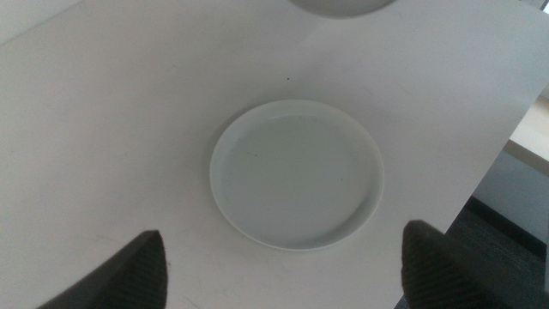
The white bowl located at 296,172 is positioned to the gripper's right.
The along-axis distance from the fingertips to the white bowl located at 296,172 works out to 31 cm.
